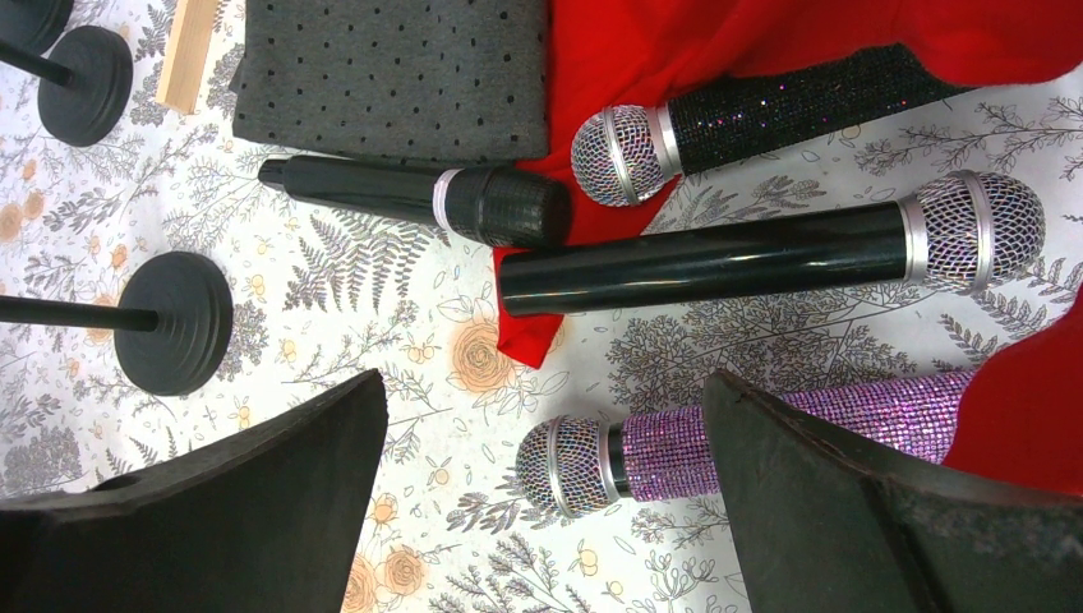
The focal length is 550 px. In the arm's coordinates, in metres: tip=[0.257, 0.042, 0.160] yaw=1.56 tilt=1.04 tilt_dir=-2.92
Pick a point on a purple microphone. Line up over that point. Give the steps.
Purple microphone: pixel (588, 465)
Where the gripper would land: (656, 381)
Error right in the picture ≈ -0.024 m
Error up in the picture ≈ -0.039 m
Picture right, in the arm's axes = (cos(yaw), sin(yaw)) = (cos(1.56), sin(1.56)) = (0.011, 1.000)
Picture up, in the arm's axes = (-sin(yaw), cos(yaw)) = (-1.000, 0.011)
Move = error right × picture right + error up × picture up = -0.024 × (0.011, 1.000) + (-0.039) × (-1.000, 0.011) = (0.039, -0.024) m
Target = tip + move = (0.257, 0.042) + (0.039, -0.024) = (0.296, 0.018) m
Distance to move = √(0.039² + (-0.024)²) = 0.046 m
Lined up before moving (within 0.02 m)? 0.046 ≥ 0.02, so no
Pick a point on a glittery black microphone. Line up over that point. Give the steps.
Glittery black microphone: pixel (731, 121)
Where the gripper would land: (656, 381)
Error right in the picture ≈ 0.047 m
Error up in the picture ≈ 0.118 m
Picture right, in the arm's axes = (cos(yaw), sin(yaw)) = (cos(1.56), sin(1.56)) = (0.011, 1.000)
Picture up, in the arm's axes = (-sin(yaw), cos(yaw)) = (-1.000, 0.011)
Move = error right × picture right + error up × picture up = 0.047 × (0.011, 1.000) + 0.118 × (-1.000, 0.011) = (-0.117, 0.048) m
Target = tip + move = (0.257, 0.042) + (-0.117, 0.048) = (0.140, 0.090) m
Distance to move = √((-0.117)² + 0.048²) = 0.126 m
Lined up before moving (within 0.02 m)? 0.126 ≥ 0.02, so no
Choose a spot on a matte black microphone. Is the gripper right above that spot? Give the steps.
Matte black microphone: pixel (502, 204)
Where the gripper would land: (656, 381)
Error right in the picture ≈ -0.068 m
Error up in the picture ≈ 0.091 m
Picture right, in the arm's axes = (cos(yaw), sin(yaw)) = (cos(1.56), sin(1.56)) = (0.011, 1.000)
Picture up, in the arm's axes = (-sin(yaw), cos(yaw)) = (-1.000, 0.011)
Move = error right × picture right + error up × picture up = -0.068 × (0.011, 1.000) + 0.091 × (-1.000, 0.011) = (-0.092, -0.067) m
Target = tip + move = (0.257, 0.042) + (-0.092, -0.067) = (0.165, -0.025) m
Distance to move = √((-0.092)² + (-0.067)²) = 0.114 m
Lined up (within 0.02 m)? 0.114 ≥ 0.02, so no
